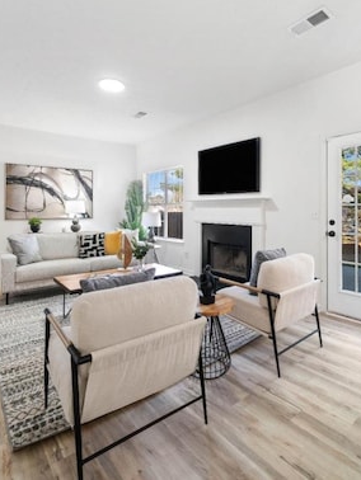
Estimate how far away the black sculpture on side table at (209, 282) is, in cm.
228.3
